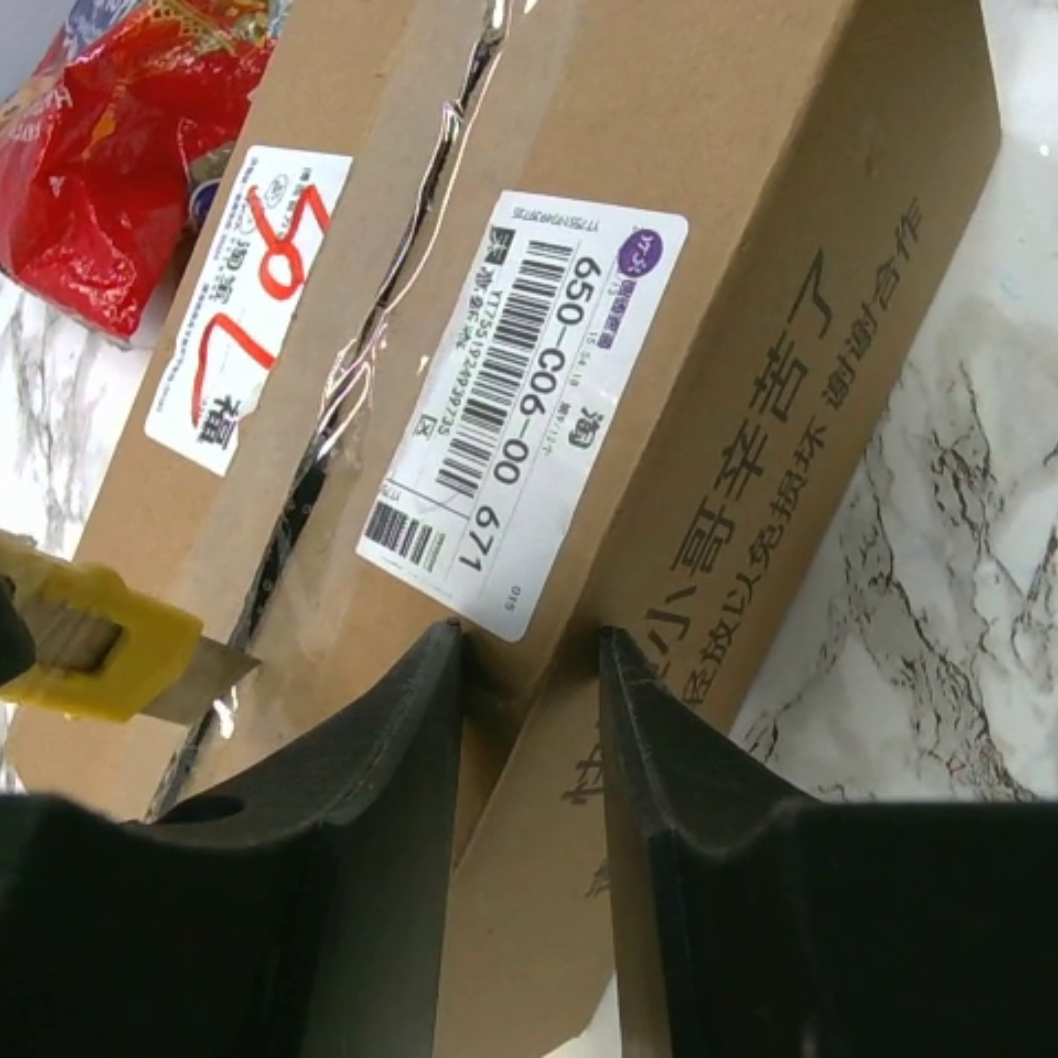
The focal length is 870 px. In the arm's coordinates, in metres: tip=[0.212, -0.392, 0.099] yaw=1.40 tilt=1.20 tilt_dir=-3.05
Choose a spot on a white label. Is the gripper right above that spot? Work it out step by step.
White label: at (560, 296)
Going straight down, the gripper lands at: (533, 648)
Gap right in the image ~ 0.011 m
Gap up in the image ~ 0.059 m
Image right, in the arm's axes = (cos(yaw), sin(yaw)) = (cos(1.40), sin(1.40)) = (0.170, 0.985)
Image up, in the arm's axes = (-sin(yaw), cos(yaw)) = (-0.985, 0.170)
Move = gap right * image right + gap up * image up = 0.011 * (0.170, 0.985) + 0.059 * (-0.985, 0.170) = (-0.056, 0.021) m
Goal = tip + move = (0.212, -0.392) + (-0.056, 0.021) = (0.156, -0.371) m
Length of the move = sqrt((-0.056)**2 + 0.021**2) = 0.060 m
Lined up (within 0.02 m)? 0.060 >= 0.02, so no
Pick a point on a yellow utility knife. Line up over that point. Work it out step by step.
Yellow utility knife: at (120, 655)
Going straight down, the gripper lands at: (533, 648)
Gap right in the image ~ -0.053 m
Gap up in the image ~ -0.002 m
Image right, in the arm's axes = (cos(yaw), sin(yaw)) = (cos(1.40), sin(1.40)) = (0.170, 0.985)
Image up, in the arm's axes = (-sin(yaw), cos(yaw)) = (-0.985, 0.170)
Move = gap right * image right + gap up * image up = -0.053 * (0.170, 0.985) + (-0.002) * (-0.985, 0.170) = (-0.007, -0.053) m
Goal = tip + move = (0.212, -0.392) + (-0.007, -0.053) = (0.205, -0.445) m
Length of the move = sqrt((-0.007)**2 + (-0.053)**2) = 0.053 m
Already lined up (within 0.02 m)? 0.053 >= 0.02, so no
